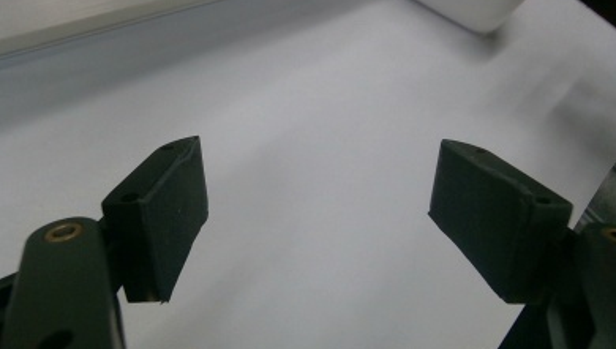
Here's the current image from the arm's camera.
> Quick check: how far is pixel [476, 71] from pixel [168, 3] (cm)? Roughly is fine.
Approximately 27 centimeters.
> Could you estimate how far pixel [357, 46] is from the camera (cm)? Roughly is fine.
28 centimeters or so.
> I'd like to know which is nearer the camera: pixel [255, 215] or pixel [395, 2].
Pixel [255, 215], it seems.
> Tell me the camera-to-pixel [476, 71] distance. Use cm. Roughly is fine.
That's 32 centimeters.
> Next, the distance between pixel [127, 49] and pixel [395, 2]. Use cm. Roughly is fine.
approx 25 centimeters
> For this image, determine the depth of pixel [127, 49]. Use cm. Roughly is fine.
That's 21 centimeters.
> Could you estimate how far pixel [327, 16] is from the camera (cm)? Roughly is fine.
29 centimeters or so.
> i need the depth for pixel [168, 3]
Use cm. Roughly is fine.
Maybe 23 centimeters.
